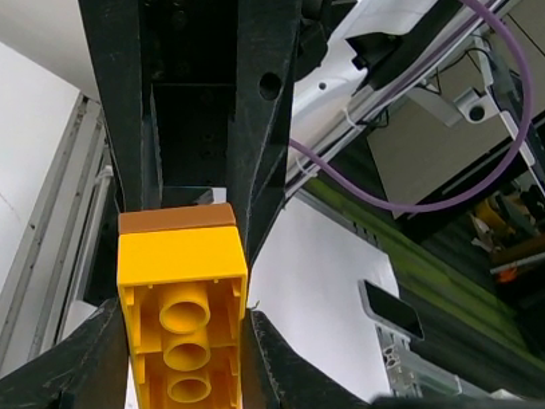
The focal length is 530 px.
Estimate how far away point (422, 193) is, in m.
3.465
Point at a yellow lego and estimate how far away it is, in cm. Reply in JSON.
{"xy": [181, 264], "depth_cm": 13.0}
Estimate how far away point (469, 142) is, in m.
3.295
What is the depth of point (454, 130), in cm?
341.5
